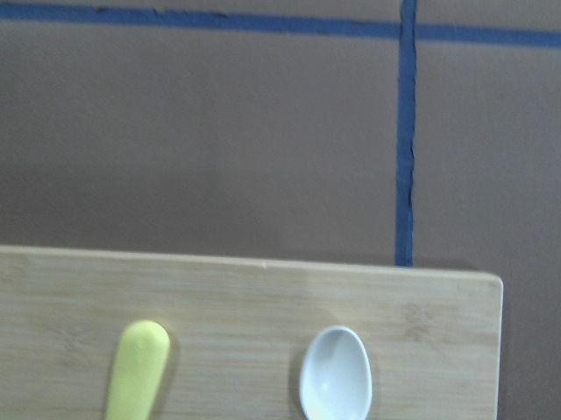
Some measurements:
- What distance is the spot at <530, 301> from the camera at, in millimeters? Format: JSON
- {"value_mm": 219}
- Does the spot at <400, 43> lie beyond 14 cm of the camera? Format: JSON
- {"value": true}
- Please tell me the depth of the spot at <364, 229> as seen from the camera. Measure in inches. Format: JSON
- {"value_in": 8.5}
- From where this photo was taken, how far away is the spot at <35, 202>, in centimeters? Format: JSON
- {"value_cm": 20.7}
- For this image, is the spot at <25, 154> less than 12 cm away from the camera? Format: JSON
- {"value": false}
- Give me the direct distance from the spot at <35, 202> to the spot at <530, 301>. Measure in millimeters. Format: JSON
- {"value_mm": 265}
